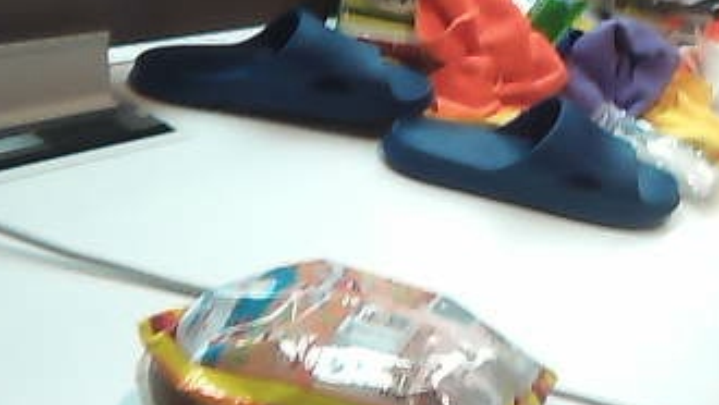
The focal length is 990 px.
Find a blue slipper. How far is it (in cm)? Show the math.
Location: (550, 162)
Opposite edges: (412, 119), (676, 186)
Span in pixels = √((676 - 412)² + (186 - 119)²) = 272 px
Actual span ≈ 25.4 cm
Distance from the camera = focal length × actual span / span in pixels = 990 × 25.4 / 272 = 92.4 cm
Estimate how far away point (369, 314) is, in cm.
48.6
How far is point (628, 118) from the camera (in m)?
1.048
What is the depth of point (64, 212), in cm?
70.5
